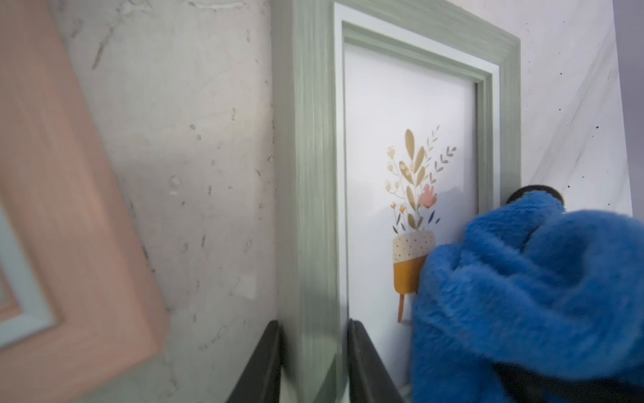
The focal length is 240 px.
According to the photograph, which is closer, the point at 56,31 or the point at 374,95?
the point at 56,31

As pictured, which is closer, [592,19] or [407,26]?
[407,26]

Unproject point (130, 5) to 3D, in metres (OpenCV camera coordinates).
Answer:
(-0.059, -0.056, 0.072)

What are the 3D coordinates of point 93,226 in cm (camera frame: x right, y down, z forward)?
(-5.9, 0.6, 6.1)

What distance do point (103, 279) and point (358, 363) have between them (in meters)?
0.075

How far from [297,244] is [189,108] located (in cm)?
5.7

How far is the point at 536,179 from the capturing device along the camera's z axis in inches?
7.19

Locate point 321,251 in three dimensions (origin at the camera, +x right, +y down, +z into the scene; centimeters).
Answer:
(0.0, 1.8, 9.1)

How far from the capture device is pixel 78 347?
6.4 centimetres

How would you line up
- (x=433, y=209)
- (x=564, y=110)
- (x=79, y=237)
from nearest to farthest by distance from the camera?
(x=79, y=237) < (x=433, y=209) < (x=564, y=110)

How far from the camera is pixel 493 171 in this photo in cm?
15.2

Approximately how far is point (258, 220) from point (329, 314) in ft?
0.141

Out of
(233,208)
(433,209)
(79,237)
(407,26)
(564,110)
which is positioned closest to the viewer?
(79,237)

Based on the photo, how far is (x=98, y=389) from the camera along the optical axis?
7.2 centimetres

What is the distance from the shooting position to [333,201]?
3.68 inches

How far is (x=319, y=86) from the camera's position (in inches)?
3.55

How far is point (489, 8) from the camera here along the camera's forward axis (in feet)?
0.498

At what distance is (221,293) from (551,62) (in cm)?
27.5

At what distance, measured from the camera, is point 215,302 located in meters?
0.086

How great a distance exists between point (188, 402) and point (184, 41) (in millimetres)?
115

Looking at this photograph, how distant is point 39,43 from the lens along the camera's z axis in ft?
0.188

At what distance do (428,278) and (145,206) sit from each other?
12.1cm

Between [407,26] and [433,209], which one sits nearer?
[407,26]
